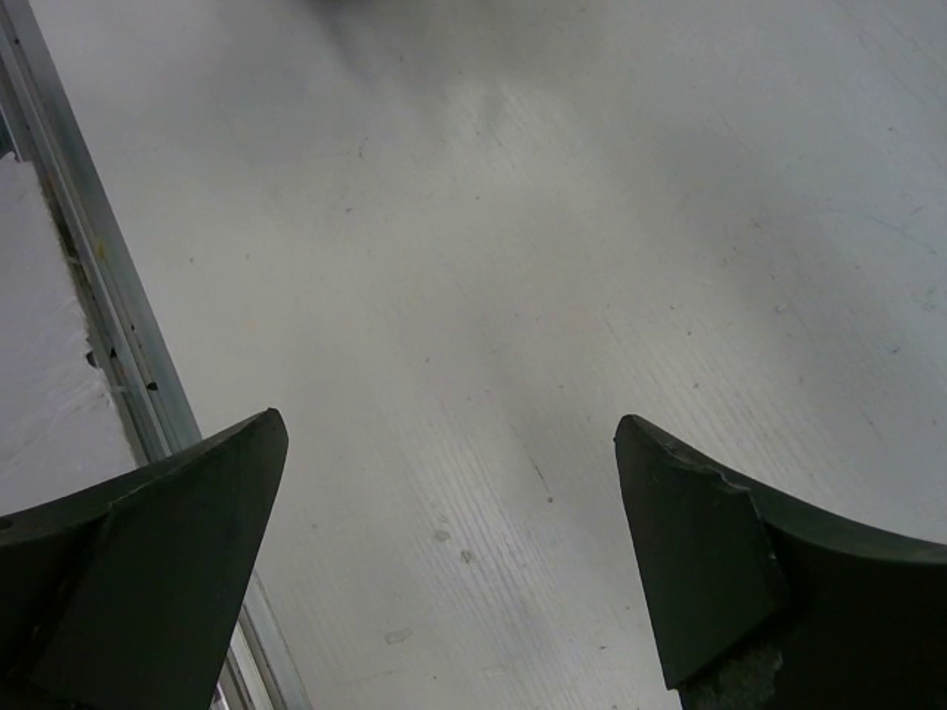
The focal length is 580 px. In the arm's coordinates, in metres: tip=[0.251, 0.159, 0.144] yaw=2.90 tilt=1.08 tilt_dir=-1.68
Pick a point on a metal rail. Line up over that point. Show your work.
Metal rail: pixel (91, 298)
Spot straight below the gripper: (525, 445)
Error right in the picture ≈ -0.273 m
Error up in the picture ≈ 0.090 m
Picture right, in the arm's axes = (cos(yaw), sin(yaw)) = (cos(2.90), sin(2.90)) = (-0.971, 0.239)
Picture up, in the arm's axes = (-sin(yaw), cos(yaw)) = (-0.239, -0.971)
Move = error right × picture right + error up × picture up = -0.273 × (-0.971, 0.239) + 0.090 × (-0.239, -0.971) = (0.244, -0.153) m
Target = tip + move = (0.251, 0.159) + (0.244, -0.153) = (0.495, 0.006) m
Length of the move = √(0.244² + (-0.153)²) = 0.288 m
Lined up already (within 0.02 m)? 0.288 ≥ 0.02, so no
